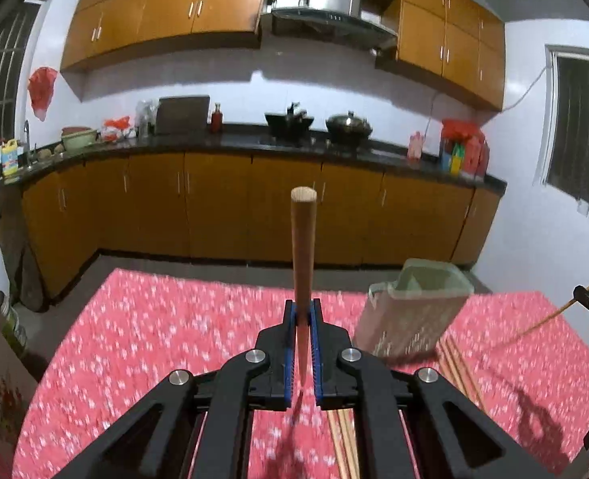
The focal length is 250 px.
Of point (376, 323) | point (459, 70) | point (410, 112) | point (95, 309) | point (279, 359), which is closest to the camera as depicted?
point (279, 359)

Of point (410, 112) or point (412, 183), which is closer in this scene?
point (412, 183)

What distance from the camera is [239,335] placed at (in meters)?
0.338

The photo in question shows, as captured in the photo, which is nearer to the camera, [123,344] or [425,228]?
[123,344]

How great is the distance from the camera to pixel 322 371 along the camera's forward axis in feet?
0.220

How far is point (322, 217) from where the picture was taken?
1.461 m

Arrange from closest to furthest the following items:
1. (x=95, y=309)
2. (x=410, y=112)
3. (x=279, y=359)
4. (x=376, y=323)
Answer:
(x=279, y=359) → (x=376, y=323) → (x=95, y=309) → (x=410, y=112)

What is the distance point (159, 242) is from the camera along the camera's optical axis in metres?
1.434

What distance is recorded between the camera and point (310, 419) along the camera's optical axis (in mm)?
233

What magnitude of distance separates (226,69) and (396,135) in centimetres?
143.7

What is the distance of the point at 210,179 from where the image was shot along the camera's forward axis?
1288 mm

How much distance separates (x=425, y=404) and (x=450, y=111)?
2.466 m

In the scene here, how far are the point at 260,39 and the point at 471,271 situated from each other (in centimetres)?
255.5

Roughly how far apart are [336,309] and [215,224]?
1.161 m

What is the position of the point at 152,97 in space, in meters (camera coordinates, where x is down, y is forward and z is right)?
(-1.106, 1.473, -1.117)

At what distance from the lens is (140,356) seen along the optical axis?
0.265 metres

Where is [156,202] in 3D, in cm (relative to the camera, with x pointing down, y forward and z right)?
(-22.3, 130.6, -82.6)

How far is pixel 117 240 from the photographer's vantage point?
1.387 meters

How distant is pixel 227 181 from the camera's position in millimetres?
1307

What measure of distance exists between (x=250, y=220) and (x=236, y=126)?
2.530ft

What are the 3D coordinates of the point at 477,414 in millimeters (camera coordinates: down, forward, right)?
(46, 39, 47)

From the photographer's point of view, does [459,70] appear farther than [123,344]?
Yes

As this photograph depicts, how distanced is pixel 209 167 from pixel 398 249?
4.345 ft
